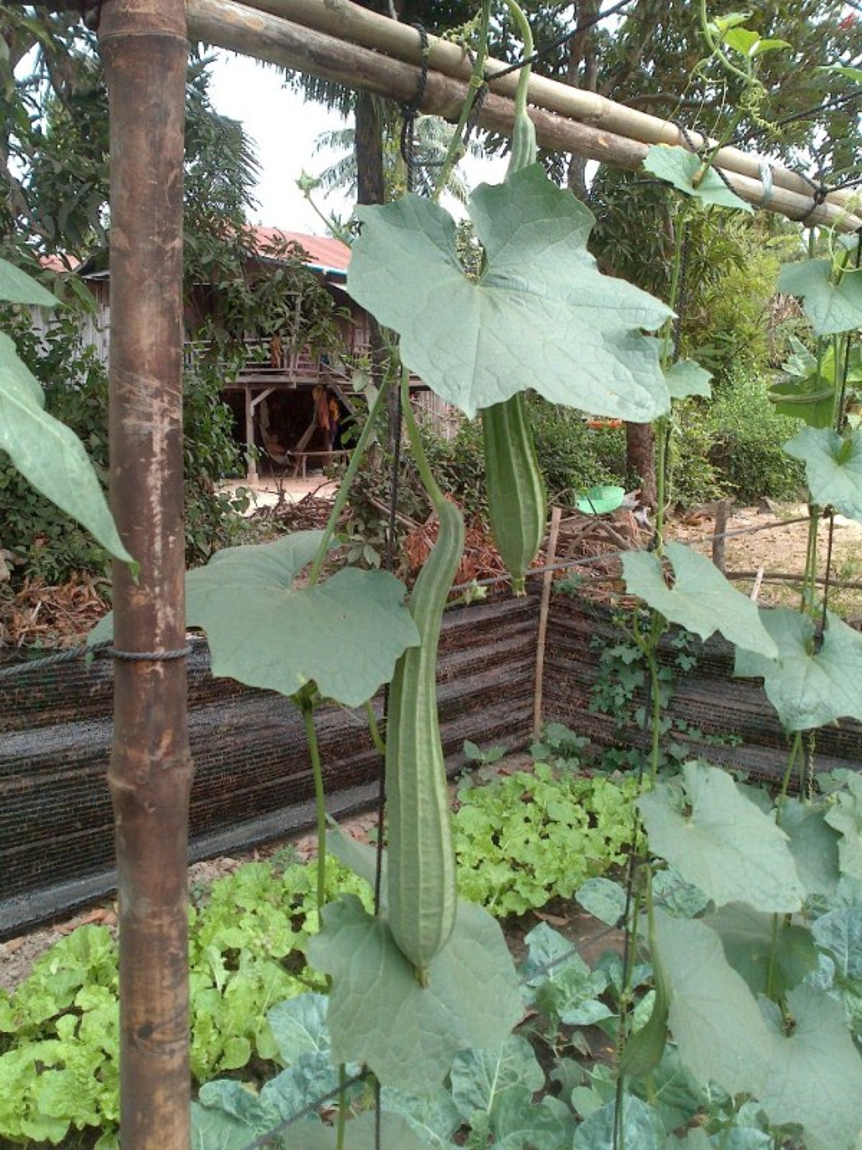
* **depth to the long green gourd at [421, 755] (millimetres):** 870
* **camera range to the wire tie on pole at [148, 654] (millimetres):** 834
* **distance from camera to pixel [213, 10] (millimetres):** 1035
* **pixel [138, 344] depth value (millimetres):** 817
